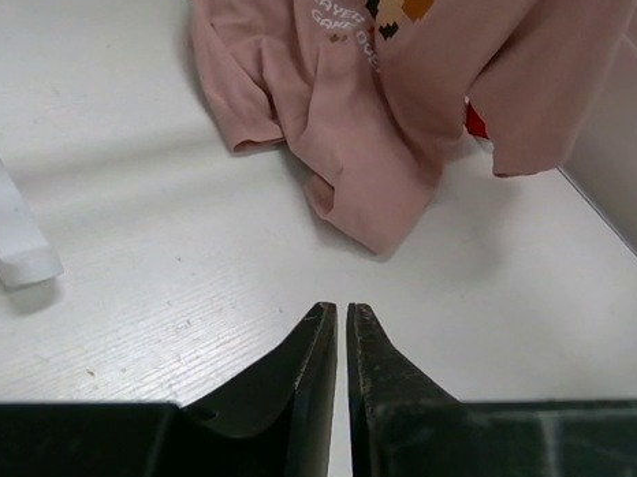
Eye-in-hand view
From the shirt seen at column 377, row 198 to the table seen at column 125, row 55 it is 265 millimetres.
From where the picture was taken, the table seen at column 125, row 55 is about 500 millimetres away.
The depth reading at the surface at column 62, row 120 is 433 millimetres.
